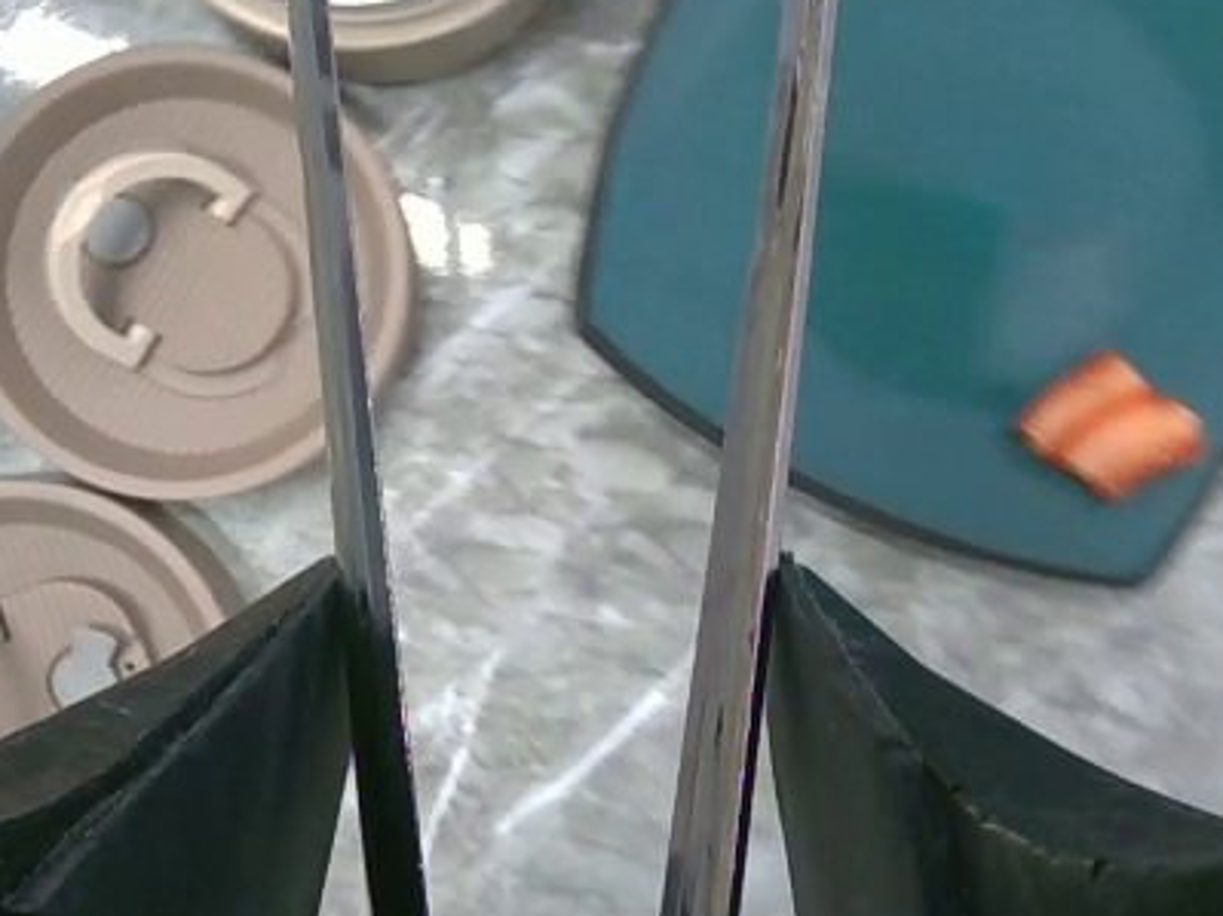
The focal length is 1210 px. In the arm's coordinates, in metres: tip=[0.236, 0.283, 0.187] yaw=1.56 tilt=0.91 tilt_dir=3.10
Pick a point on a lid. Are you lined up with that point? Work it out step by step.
Lid: at (133, 310)
Where the gripper would land if it went straight down: (568, 530)
Error right in the picture: about -0.109 m
Error up in the picture: about 0.056 m
Picture right, in the arm's axes = (cos(yaw), sin(yaw)) = (cos(1.56), sin(1.56)) = (0.011, 1.000)
Picture up, in the arm's axes = (-sin(yaw), cos(yaw)) = (-1.000, 0.011)
Move = error right * picture right + error up * picture up = -0.109 * (0.011, 1.000) + 0.056 * (-1.000, 0.011) = (-0.057, -0.108) m
Goal = tip + move = (0.236, 0.283) + (-0.057, -0.108) = (0.179, 0.175) m
Distance to move = sqrt((-0.057)^2 + (-0.108)^2) = 0.122 m
Lined up (within 0.02 m)? 0.122 >= 0.02, so no
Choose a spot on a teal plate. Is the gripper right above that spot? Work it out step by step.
Teal plate: at (1108, 96)
Where the gripper would land if it went straight down: (568, 530)
Error right in the picture: about 0.145 m
Error up in the picture: about 0.115 m
Picture right, in the arm's axes = (cos(yaw), sin(yaw)) = (cos(1.56), sin(1.56)) = (0.011, 1.000)
Picture up, in the arm's axes = (-sin(yaw), cos(yaw)) = (-1.000, 0.011)
Move = error right * picture right + error up * picture up = 0.145 * (0.011, 1.000) + 0.115 * (-1.000, 0.011) = (-0.113, 0.146) m
Goal = tip + move = (0.236, 0.283) + (-0.113, 0.146) = (0.123, 0.429) m
Distance to move = sqrt((-0.113)^2 + 0.146^2) = 0.185 m
Lined up (within 0.02 m)? 0.185 >= 0.02, so no
